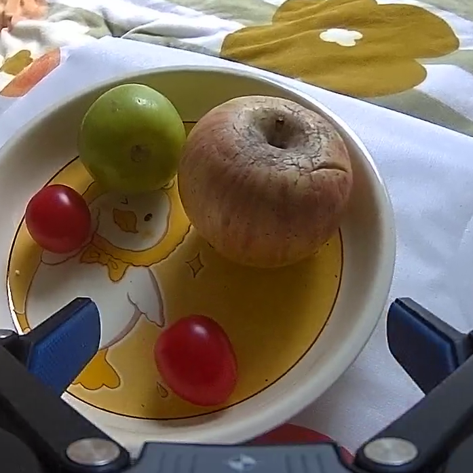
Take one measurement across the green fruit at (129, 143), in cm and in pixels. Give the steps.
Physical size: about 5.2 cm
Edge pixels: (116, 191), (146, 86)
Apparent size = sqrt((146 - 116)^2 + (191 - 86)^2) = 109 px
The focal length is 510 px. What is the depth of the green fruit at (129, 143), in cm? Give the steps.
Distance from the camera = focal length * physical size / apparent size = 510 * 5.2 / 109 = 24.3 cm
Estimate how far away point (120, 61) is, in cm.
33.8
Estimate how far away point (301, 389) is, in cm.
16.5
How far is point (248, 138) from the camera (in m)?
0.19
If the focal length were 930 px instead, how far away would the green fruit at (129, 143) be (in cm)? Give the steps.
Distance from the camera = focal length * physical size / apparent size = 930 * 5.2 / 109 = 44.4 cm
